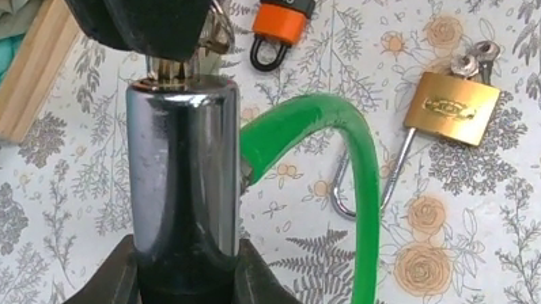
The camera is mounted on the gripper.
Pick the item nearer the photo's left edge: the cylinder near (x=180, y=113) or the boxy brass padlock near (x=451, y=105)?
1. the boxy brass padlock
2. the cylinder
2
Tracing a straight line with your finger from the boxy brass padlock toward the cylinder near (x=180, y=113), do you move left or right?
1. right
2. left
2
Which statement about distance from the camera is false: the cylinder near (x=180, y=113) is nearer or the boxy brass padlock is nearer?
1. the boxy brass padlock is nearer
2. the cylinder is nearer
1
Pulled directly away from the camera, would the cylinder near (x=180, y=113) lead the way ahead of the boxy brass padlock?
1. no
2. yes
1
